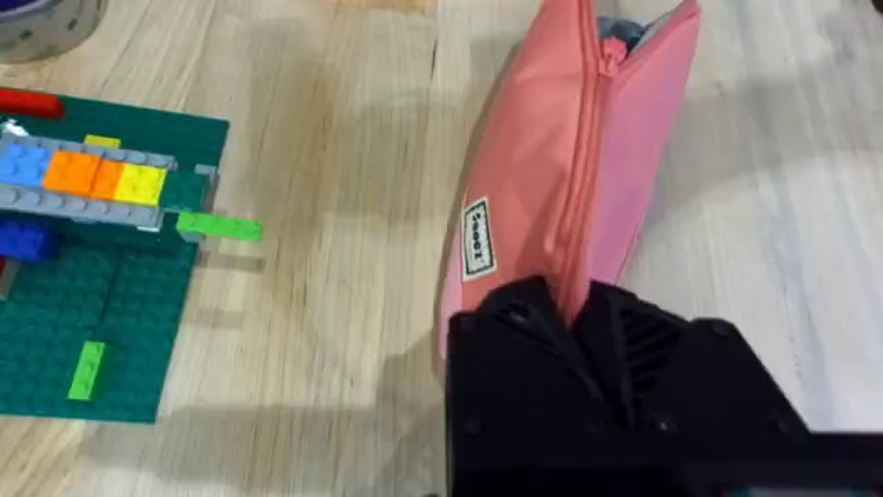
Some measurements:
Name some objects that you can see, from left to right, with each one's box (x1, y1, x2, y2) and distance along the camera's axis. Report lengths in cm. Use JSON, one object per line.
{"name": "green lego baseplate", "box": [0, 97, 229, 422], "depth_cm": 23.5}
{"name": "blue lego brick", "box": [0, 220, 58, 261], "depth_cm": 21.6}
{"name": "red lego brick", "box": [0, 88, 63, 119], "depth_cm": 25.1}
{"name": "gray lego brick", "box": [0, 184, 161, 229], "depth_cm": 19.9}
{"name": "gray lego brick", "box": [0, 133, 177, 170], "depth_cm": 20.6}
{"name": "orange lego brick", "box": [41, 150, 101, 196], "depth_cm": 19.3}
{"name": "lime green lego brick", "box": [68, 341, 105, 400], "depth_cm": 21.2}
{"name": "orange lego brick", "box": [88, 160, 123, 200], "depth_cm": 19.7}
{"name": "yellow lego brick", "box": [113, 163, 166, 206], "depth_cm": 20.0}
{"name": "lime green lego brick", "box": [177, 213, 262, 242], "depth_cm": 20.2}

